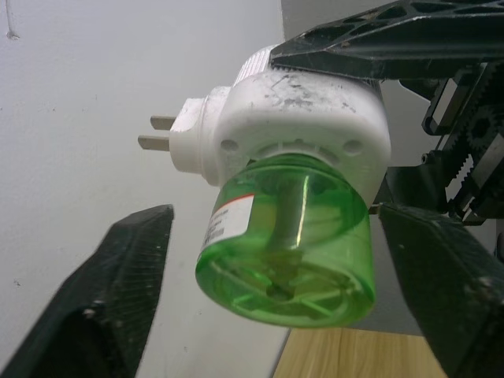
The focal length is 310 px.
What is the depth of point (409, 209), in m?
0.08
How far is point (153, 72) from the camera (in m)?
0.28
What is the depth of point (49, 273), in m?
0.18
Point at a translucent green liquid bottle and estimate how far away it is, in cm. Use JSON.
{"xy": [286, 260], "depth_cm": 7.0}
